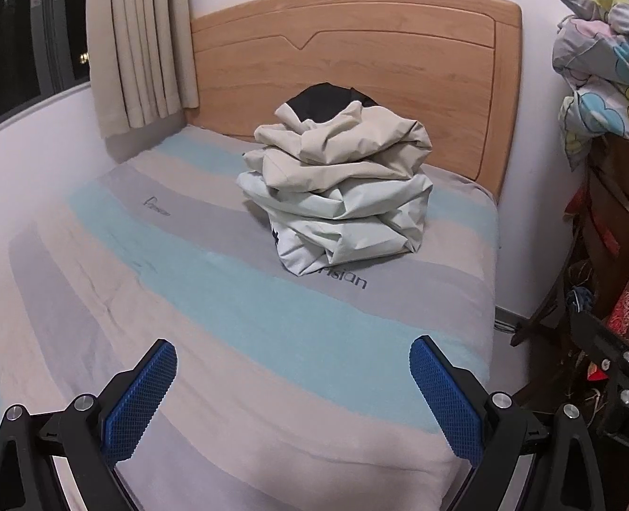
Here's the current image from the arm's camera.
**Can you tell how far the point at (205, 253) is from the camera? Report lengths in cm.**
about 58.7 cm

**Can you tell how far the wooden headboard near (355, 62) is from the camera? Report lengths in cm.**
about 73.1 cm

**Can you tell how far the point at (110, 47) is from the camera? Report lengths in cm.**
about 64.7 cm

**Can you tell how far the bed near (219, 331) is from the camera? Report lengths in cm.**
about 43.0 cm

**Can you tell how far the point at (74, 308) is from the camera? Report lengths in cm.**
about 46.7 cm

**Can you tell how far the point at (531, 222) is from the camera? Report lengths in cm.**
about 78.6 cm

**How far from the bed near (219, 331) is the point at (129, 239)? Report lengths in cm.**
about 43.7 cm

